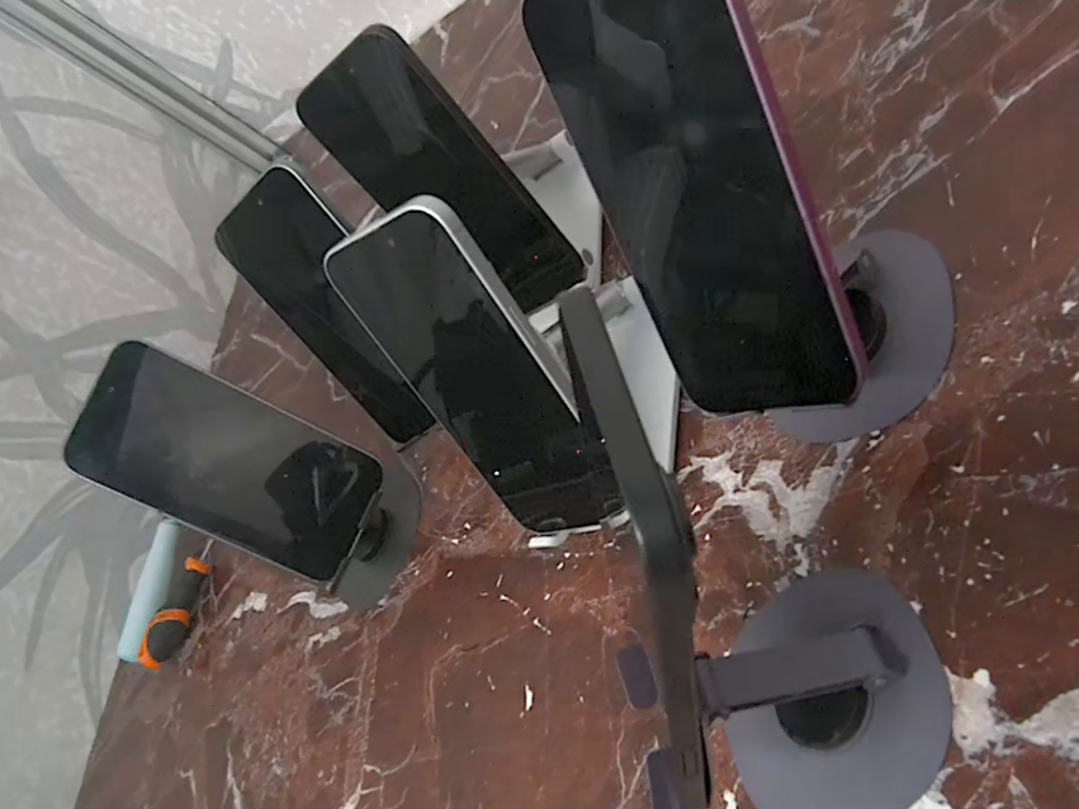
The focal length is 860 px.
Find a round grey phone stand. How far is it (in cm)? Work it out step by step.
Position in the image: (899, 284)
Edge pixels: (834, 441), (925, 240)
Span in pixels = sqrt((925 - 834)^2 + (441 - 240)^2) = 221 px
True span ≈ 8.1 cm
Depth = focal length * true span / span in pixels = 860 * 8.1 / 221 = 31.5 cm
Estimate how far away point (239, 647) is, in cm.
59.2
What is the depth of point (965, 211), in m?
0.325
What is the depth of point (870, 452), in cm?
31.7
